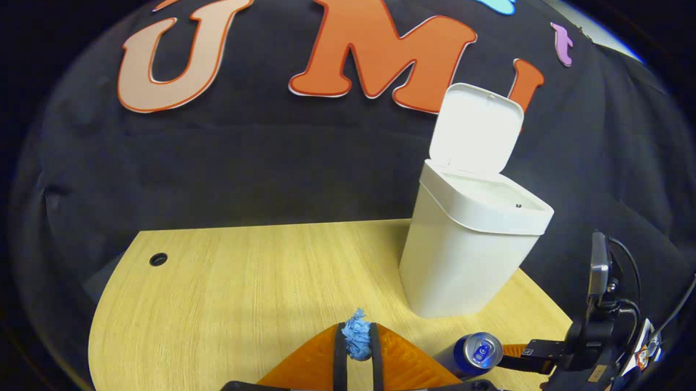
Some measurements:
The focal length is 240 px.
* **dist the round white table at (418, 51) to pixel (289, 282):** Can't see any round white table
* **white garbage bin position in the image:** (471, 250)
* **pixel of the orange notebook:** Orange notebook not visible
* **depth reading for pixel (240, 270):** 17.5 inches
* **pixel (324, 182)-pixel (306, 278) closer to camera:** Pixel (306, 278)
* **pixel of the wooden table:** (242, 295)
